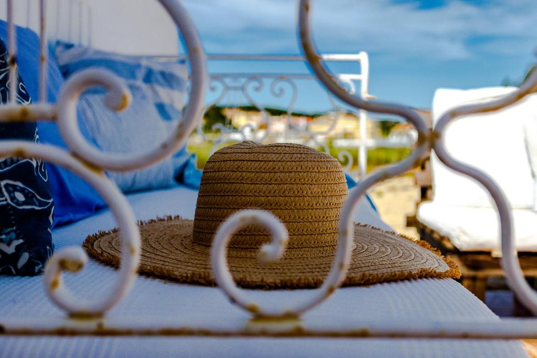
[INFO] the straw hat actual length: 43 cm
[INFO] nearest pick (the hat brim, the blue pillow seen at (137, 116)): The hat brim
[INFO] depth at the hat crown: 84 cm
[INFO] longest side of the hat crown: 17 cm
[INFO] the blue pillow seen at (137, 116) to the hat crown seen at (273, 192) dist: 60 cm
